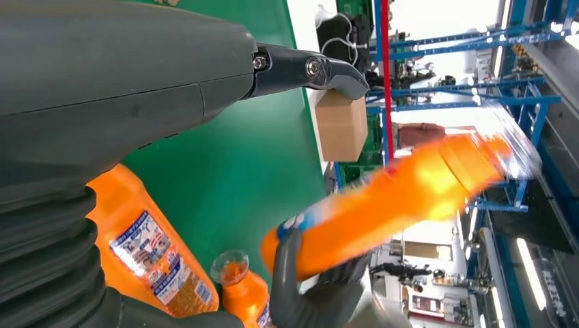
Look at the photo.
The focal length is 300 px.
Camera-to-spot at column 135, row 157 range?

Approx. 0.350 m

From where this photo was taken, how far away is the spot at column 233, row 284?

Approx. 0.483 m

From the camera, how far is the spot at column 239, row 290?

Approx. 0.487 m

Estimate the real-world distance between the spot at column 239, row 290 and the spot at column 233, row 284.

Approx. 0.015 m

